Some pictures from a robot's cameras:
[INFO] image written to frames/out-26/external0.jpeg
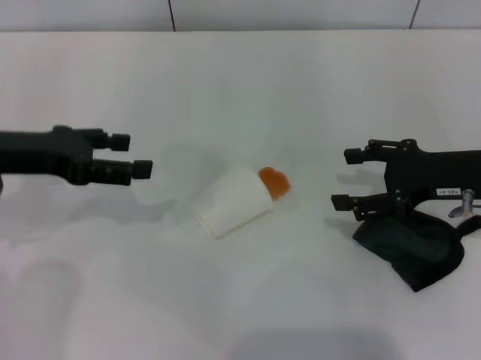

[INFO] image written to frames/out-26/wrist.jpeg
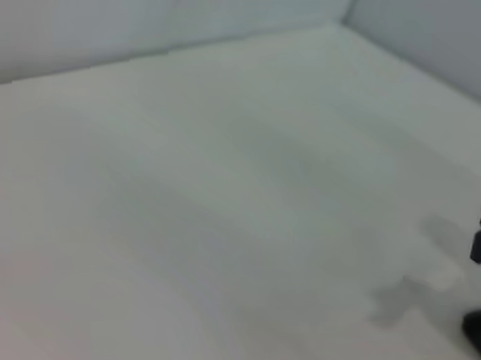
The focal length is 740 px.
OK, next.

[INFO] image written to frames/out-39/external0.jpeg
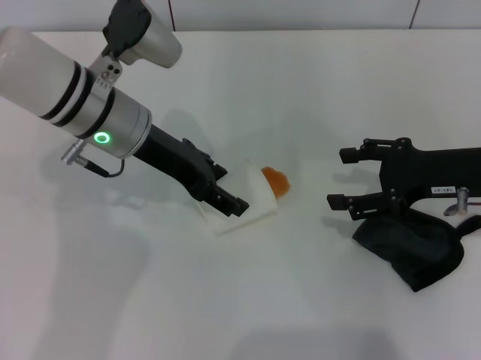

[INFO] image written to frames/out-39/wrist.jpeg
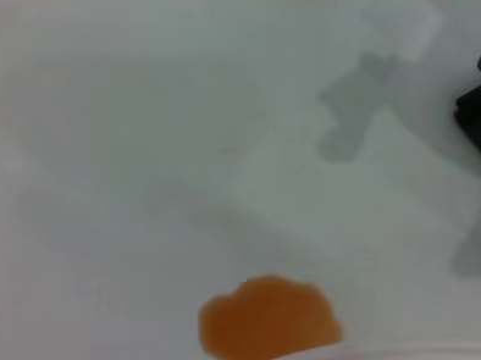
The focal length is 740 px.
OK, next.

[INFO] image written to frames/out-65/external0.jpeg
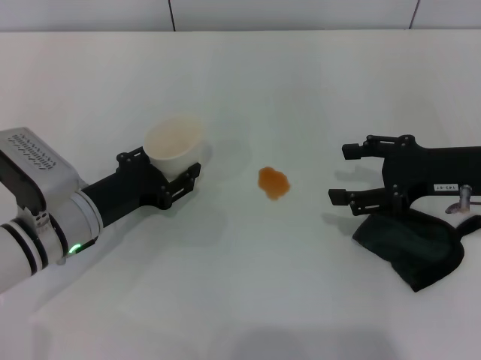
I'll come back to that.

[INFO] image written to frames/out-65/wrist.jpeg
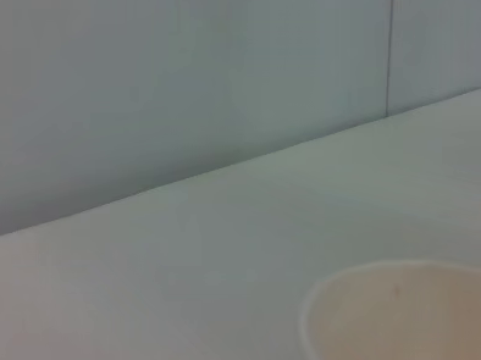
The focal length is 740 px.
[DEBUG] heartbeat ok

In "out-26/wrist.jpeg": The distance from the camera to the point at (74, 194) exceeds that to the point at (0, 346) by 4.4 in.
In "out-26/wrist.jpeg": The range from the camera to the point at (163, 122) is 22.3 in.
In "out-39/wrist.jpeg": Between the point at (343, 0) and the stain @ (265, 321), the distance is 7.1 in.
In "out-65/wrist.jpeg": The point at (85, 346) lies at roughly 12.3 in from the camera.
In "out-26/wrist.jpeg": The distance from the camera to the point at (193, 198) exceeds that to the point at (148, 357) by 5.0 in.
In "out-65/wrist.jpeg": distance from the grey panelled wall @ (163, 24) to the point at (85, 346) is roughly 8.7 in
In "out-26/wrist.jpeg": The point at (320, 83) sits 30.1 in from the camera.
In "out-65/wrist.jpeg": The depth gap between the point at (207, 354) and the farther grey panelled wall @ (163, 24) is 6.1 in.
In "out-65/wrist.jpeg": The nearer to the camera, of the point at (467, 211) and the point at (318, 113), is the point at (467, 211).
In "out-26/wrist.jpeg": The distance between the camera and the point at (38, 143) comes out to 18.9 in.
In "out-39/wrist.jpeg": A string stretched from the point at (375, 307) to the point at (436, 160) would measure 3.3 in.
